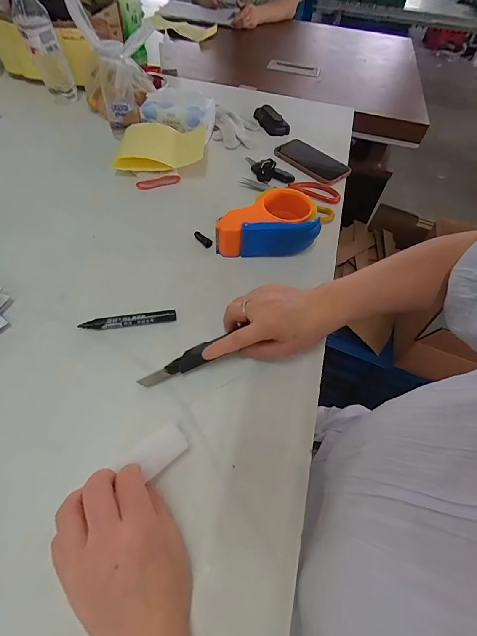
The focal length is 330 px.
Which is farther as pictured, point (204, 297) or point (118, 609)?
point (204, 297)

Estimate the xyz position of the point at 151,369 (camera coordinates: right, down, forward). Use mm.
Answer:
(-107, 61, 417)

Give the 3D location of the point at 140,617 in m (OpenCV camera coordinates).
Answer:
(-0.065, 0.195, 0.238)

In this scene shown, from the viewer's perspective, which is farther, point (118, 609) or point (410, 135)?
point (410, 135)

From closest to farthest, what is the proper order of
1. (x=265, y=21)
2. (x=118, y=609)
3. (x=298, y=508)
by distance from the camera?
1. (x=118, y=609)
2. (x=298, y=508)
3. (x=265, y=21)

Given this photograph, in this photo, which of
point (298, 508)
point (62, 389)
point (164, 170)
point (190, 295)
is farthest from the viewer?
point (164, 170)

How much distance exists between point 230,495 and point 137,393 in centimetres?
14.8

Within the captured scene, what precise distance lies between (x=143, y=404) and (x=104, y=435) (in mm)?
57

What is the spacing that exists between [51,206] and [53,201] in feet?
0.034

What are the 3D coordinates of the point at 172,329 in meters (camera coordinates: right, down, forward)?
(-0.086, 0.013, 0.435)

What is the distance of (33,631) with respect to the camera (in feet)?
0.921

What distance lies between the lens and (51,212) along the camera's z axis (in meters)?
0.614

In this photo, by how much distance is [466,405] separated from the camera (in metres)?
0.249

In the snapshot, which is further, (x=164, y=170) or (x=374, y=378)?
(x=374, y=378)

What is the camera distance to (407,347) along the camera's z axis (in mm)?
787

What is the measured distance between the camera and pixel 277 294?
38.3cm

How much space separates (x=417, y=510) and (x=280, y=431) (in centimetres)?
15.2

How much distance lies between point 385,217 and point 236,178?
591 mm

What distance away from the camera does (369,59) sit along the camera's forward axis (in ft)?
3.388

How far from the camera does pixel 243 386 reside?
38.7 cm

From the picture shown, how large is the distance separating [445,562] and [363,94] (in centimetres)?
114.3

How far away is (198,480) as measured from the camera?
0.338 metres

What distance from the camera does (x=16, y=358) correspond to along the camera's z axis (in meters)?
0.398
